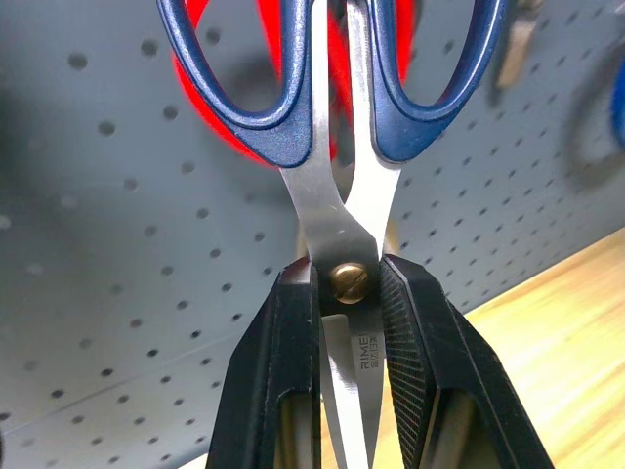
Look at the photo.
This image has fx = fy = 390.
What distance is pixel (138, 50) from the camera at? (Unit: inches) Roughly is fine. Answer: Maybe 6 inches.
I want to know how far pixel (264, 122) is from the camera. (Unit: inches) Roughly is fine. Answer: It's roughly 3 inches from the lens.
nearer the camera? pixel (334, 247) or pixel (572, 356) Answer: Pretty sure it's pixel (334, 247).
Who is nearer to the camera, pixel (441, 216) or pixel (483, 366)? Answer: Pixel (483, 366) is closer to the camera.
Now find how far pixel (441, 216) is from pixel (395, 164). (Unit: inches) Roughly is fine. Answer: Estimated: 8 inches.
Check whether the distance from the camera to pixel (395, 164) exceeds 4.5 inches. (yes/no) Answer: no
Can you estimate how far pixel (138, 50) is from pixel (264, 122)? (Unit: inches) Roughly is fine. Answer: It comes to 4 inches.
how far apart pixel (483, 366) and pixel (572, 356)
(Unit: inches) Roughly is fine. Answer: Roughly 12 inches in a straight line.
